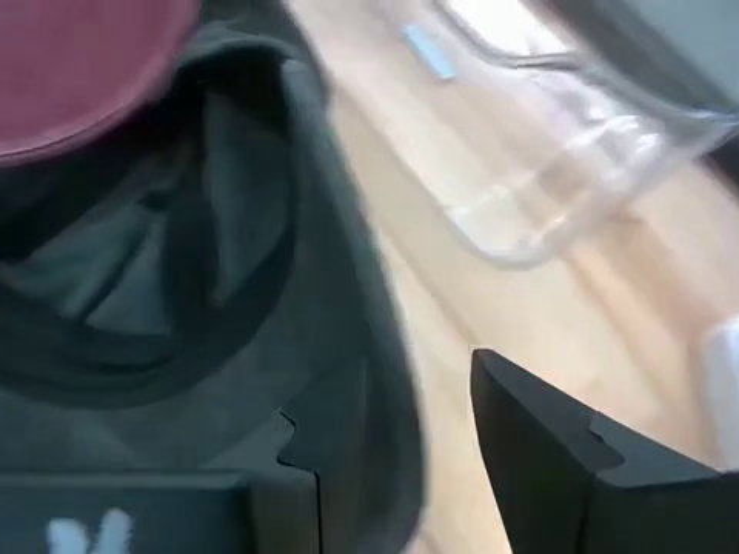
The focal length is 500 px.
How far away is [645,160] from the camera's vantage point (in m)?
0.255

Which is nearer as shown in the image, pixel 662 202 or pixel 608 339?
pixel 608 339

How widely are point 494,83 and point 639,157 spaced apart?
83 millimetres

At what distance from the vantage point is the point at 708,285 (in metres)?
0.229

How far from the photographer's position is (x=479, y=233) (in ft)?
0.725

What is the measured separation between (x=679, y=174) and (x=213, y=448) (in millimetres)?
254

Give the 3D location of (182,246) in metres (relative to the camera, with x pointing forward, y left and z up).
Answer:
(0.192, 0.072, 0.011)

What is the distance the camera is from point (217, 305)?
0.609 ft

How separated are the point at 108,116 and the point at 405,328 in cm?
13.4

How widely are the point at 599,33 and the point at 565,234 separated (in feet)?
0.446

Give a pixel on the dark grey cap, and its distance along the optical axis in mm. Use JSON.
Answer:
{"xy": [170, 310], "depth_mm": 183}

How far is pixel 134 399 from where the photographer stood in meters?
0.167

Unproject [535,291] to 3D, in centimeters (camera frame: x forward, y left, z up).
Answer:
(21.4, -7.1, -0.6)

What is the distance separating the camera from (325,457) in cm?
6.1

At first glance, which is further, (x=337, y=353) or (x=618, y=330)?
(x=618, y=330)

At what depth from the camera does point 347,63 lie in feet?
0.815

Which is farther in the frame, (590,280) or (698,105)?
(698,105)

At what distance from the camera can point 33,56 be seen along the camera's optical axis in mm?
174

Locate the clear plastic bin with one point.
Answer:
(570, 171)
